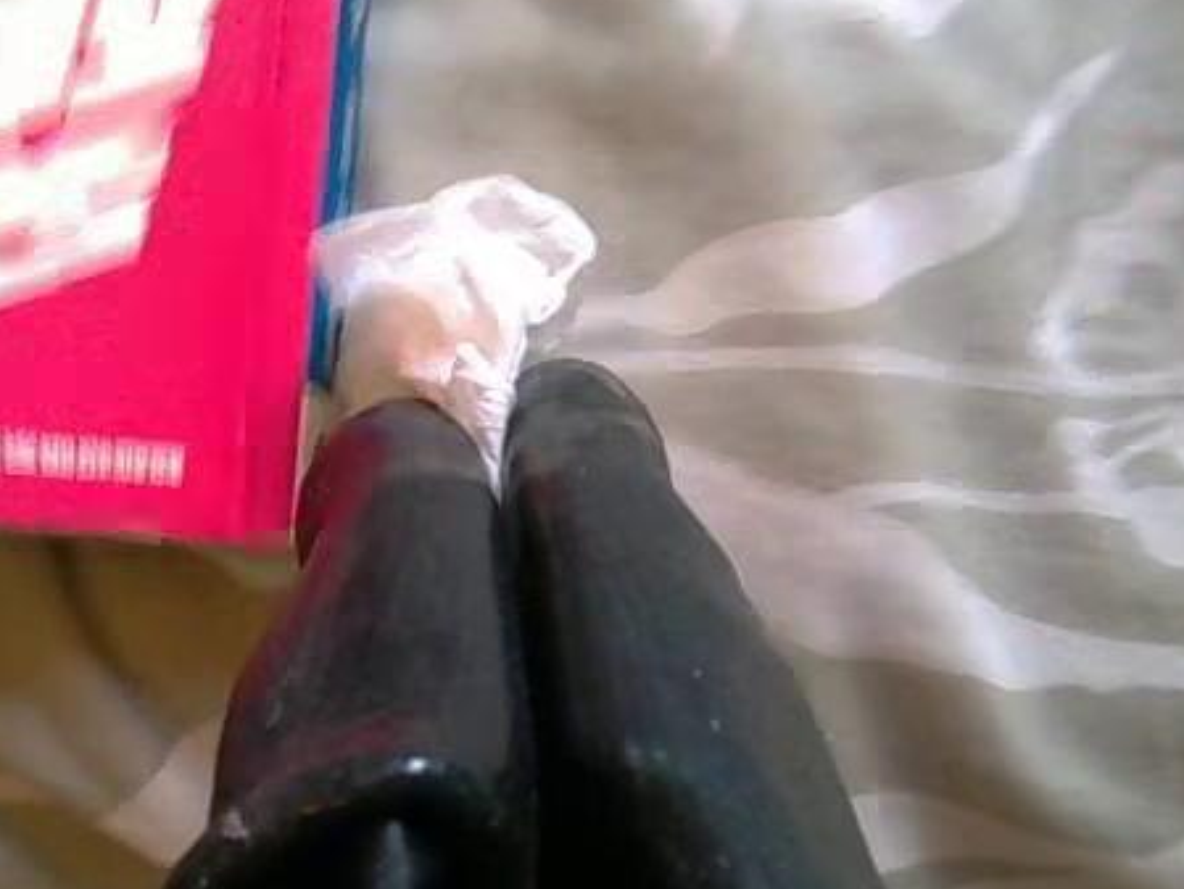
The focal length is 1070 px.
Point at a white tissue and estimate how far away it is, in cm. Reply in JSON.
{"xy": [441, 283], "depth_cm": 11.5}
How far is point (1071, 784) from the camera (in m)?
0.139
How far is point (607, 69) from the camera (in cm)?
13.0
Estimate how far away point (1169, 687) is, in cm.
13.6
